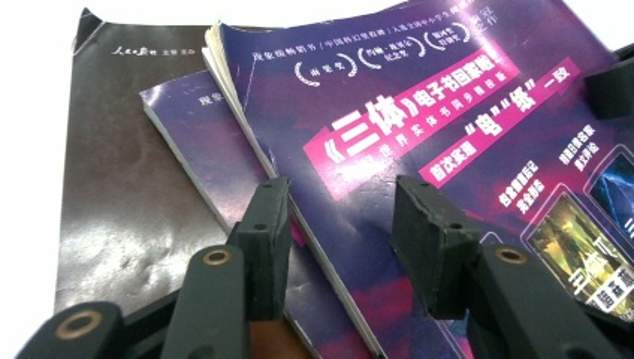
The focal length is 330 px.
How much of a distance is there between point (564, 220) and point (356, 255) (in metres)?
0.095

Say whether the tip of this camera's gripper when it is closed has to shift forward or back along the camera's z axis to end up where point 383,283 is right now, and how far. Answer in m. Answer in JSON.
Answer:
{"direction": "back", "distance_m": 0.022}

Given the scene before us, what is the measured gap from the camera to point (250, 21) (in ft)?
0.578

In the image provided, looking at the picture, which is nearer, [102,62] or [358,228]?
[358,228]

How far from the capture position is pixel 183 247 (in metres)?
0.111

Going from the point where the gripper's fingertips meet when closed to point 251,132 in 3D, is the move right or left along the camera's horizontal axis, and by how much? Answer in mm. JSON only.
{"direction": "left", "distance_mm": 32}

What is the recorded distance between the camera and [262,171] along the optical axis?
110 millimetres

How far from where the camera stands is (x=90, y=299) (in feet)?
0.320

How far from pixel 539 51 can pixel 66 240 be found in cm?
24.4

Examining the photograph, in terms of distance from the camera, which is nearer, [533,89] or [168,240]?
[168,240]

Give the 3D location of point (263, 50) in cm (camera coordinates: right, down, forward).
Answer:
(-2.1, -5.2, 12.9)

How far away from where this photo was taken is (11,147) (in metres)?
0.117

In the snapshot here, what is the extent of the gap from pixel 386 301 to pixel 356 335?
2.2cm

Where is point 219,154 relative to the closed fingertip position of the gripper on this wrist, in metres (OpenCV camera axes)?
(-0.046, -0.017, 0.006)

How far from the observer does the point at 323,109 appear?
0.394 feet

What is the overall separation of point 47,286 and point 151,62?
96mm

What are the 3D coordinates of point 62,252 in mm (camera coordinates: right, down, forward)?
(-80, 23, 101)

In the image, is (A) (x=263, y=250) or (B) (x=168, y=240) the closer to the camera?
(A) (x=263, y=250)

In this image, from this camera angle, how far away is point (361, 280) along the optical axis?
3.69 inches

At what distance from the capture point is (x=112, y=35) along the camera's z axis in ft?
0.474

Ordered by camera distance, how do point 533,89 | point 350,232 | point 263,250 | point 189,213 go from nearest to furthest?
1. point 263,250
2. point 350,232
3. point 189,213
4. point 533,89

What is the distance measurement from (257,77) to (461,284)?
0.094 metres

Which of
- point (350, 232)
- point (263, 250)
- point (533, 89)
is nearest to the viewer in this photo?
point (263, 250)

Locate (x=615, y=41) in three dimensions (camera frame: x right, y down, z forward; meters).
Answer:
(0.239, -0.111, 0.259)

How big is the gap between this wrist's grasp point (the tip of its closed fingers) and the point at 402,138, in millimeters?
35

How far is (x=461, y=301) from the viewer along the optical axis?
0.070 m

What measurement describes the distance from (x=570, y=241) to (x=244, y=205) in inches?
4.92
